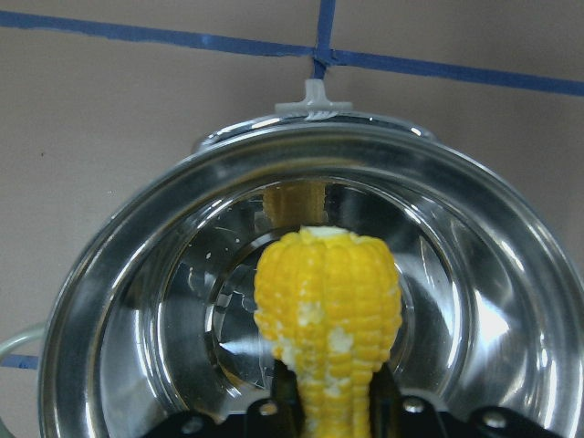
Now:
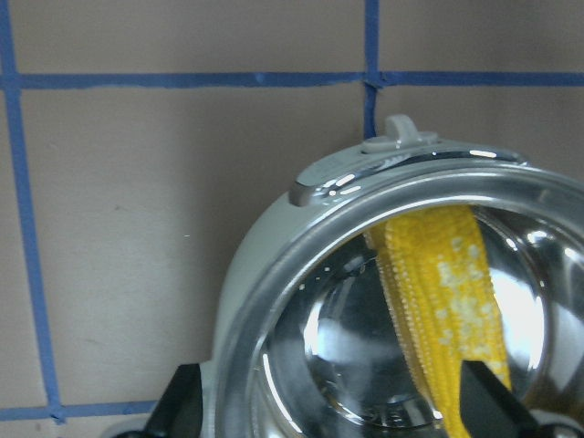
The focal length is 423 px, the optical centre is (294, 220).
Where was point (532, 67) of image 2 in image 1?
[491, 65]
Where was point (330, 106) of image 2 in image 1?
[275, 78]
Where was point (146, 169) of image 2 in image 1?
[77, 117]
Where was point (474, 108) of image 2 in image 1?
[426, 99]
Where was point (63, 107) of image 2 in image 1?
[3, 43]
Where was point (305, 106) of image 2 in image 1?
[248, 74]
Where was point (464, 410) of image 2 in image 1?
on the gripper
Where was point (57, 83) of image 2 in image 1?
[0, 19]
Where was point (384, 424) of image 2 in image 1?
hidden
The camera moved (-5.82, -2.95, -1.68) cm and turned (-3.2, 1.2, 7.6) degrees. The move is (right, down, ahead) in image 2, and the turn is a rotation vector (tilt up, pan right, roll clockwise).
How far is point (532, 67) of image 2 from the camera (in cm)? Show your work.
In image 1: (491, 65)
Lens distortion: small
Corrected for the turn = (491, 65) rotated by (3.2, -1.2, -7.6) degrees = (461, 14)
Shift in x = 461 - 532 = -71 px
Pixels from centre = 461 - 294 = 167 px
Depth = (focal length × move right - pixels from centre × move ahead) / shift = (423 × (-5.82) - 167 × (-1.68)) / (-71) = (-2461.86 - (-280.56)) / (-71) = -2181.3 / (-71) = 30.7 cm
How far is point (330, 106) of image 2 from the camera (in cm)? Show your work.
In image 1: (275, 78)
Lens distortion: small
Corrected for the turn = (275, 78) rotated by (3.2, -1.2, -7.6) degrees = (245, 55)
Shift in x = 245 - 330 = -85 px
Pixels from centre = 245 - 294 = -49 px
Depth = (focal length × move right - pixels from centre × move ahead) / shift = (423 × (-5.82) - (-49) × (-1.68)) / (-85) = (-2461.86 - 82.32) / (-85) = -2544.18 / (-85) = 29.9 cm
